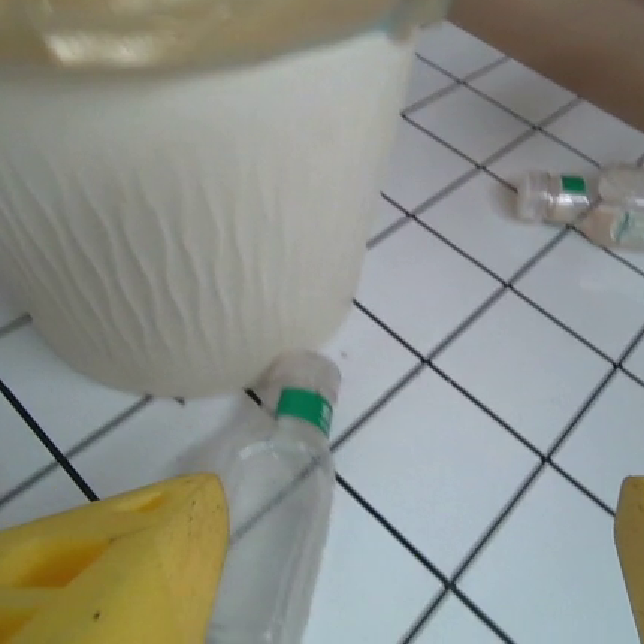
### Report the depth value at the green label seen at 307,405. A rough figure will do.
about 0.32 meters

### side-to-side offset of the green label seen at 307,405 from fingertips
A rough figure will do.
left by 0.06 meters

### How far ahead along the tool axis is the bottle seen at 643,209 from the TCP? A rough figure will do.
about 0.38 meters

### In order to align with the bottle seen at 643,209, should the arm translate left or right?
right

